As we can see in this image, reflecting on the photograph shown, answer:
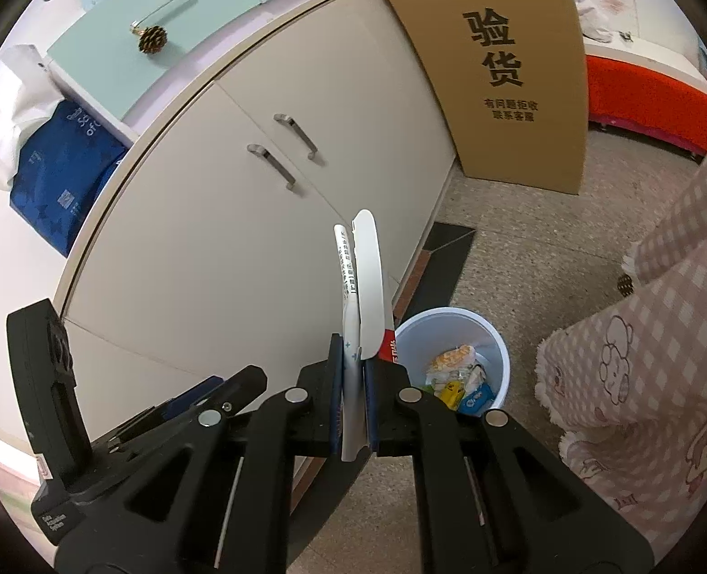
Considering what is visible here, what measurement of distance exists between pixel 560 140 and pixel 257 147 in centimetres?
77.3

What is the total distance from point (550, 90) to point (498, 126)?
0.218 m

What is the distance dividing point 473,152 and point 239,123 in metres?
0.755

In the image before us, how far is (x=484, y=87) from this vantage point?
1.753ft

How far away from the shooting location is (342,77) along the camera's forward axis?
42.9 cm

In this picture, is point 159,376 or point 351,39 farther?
point 351,39

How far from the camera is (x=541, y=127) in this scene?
0.543 meters

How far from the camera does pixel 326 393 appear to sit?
0.083 m

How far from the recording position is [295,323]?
1.738 feet

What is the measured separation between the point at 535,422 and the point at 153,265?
0.823 m

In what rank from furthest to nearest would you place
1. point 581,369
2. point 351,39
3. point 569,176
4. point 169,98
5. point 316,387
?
point 569,176 > point 351,39 > point 169,98 > point 581,369 > point 316,387

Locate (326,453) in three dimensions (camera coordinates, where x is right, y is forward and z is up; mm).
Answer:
(-7, 66, -45)

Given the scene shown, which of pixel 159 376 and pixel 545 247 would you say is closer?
pixel 159 376

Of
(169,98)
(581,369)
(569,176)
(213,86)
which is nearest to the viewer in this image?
(581,369)

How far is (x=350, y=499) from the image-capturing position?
650mm

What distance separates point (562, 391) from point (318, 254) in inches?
19.89

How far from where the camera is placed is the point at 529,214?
736 millimetres

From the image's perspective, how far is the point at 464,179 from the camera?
0.914 m

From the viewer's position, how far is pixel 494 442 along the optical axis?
0.186 ft

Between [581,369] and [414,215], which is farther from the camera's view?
[414,215]

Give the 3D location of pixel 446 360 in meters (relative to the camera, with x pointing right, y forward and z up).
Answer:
(0.228, 0.649, -0.183)

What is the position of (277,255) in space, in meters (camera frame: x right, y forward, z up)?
(-0.127, 0.456, 0.053)

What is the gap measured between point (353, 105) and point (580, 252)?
0.723 meters
